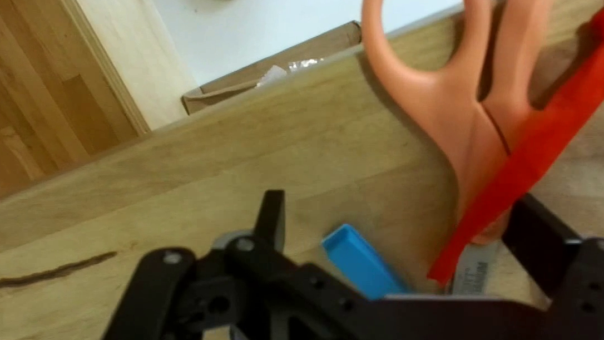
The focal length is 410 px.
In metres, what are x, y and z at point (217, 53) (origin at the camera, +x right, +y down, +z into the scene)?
(-0.070, -0.097, 0.340)

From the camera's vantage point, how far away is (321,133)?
155 millimetres

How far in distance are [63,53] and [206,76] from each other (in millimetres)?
1001

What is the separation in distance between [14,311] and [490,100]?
0.242 metres

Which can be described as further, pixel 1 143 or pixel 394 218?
pixel 1 143

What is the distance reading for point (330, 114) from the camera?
0.151m

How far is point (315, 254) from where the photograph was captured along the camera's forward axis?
0.579ft

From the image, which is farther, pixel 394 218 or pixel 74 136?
pixel 74 136

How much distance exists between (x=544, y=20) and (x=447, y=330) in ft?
0.342

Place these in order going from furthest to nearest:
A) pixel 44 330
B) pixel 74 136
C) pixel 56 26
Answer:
1. pixel 74 136
2. pixel 56 26
3. pixel 44 330

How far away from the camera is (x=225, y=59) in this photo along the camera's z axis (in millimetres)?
340

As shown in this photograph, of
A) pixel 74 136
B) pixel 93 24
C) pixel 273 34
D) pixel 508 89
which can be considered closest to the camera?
pixel 508 89

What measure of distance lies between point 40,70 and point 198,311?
4.272ft

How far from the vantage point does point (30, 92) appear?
1.192 m

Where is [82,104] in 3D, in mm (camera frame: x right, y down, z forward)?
(-625, -187, 1180)

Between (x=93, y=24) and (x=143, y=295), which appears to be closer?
(x=143, y=295)

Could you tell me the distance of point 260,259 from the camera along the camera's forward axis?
0.110 meters

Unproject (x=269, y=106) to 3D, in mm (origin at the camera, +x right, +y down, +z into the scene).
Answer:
(-12, -24, 154)

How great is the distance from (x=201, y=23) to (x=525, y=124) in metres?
0.273

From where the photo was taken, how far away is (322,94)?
0.149 metres

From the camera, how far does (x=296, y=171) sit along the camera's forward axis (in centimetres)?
16.2

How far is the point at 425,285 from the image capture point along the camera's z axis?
0.575ft

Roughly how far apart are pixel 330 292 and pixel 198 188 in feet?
0.320
